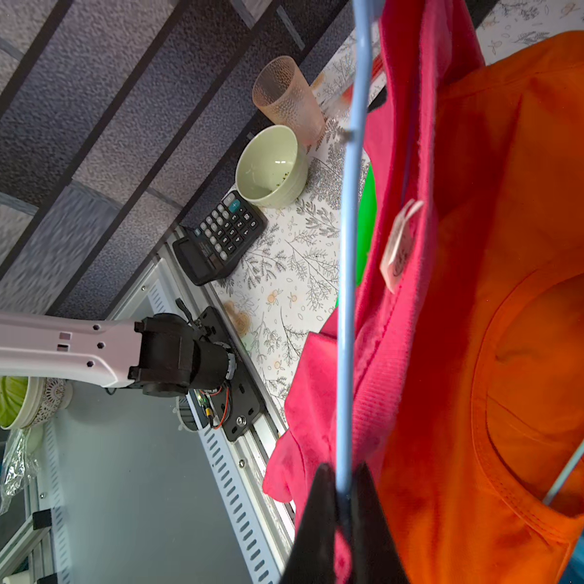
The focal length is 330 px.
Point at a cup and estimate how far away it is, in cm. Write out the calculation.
Location: (285, 96)
Edges: (268, 118), (312, 91)
Size in pixels = sqrt((312 - 268)**2 + (118 - 91)**2) = 52 px
Real size ~ 7.4 cm
Depth = focal length * real size / size in pixels = 330 * 7.4 / 52 = 47.0 cm
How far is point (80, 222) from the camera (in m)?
0.548
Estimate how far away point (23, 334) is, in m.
0.295
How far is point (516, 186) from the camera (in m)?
0.251
